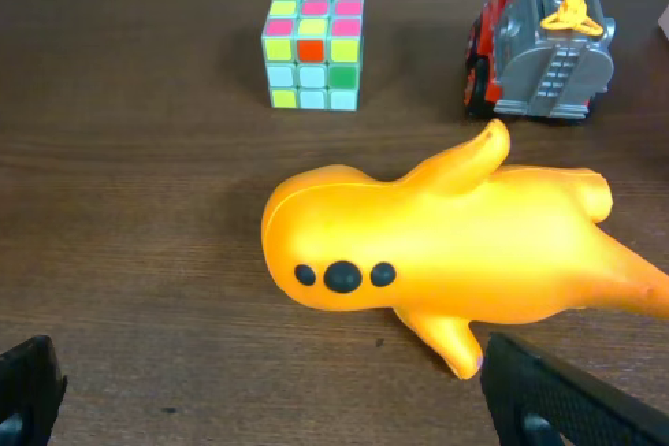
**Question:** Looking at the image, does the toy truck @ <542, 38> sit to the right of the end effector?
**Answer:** yes

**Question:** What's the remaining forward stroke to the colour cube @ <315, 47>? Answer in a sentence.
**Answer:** Projected onto the approach axis, the distance from the fingertips to the colour cube @ <315, 47> comes to 8 inches.

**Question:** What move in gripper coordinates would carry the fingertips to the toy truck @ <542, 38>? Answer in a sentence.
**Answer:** In the end effector's own frame, reaching the toy truck @ <542, 38> takes a move of 5 inches right, 2 inches up and 6 inches forward.

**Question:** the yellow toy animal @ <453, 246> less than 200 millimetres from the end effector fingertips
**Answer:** yes

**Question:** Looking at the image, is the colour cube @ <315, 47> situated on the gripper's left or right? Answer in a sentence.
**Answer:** In the photo, the colour cube @ <315, 47> is found to the right of the gripper.

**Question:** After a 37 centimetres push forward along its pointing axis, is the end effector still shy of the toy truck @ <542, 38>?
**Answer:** no

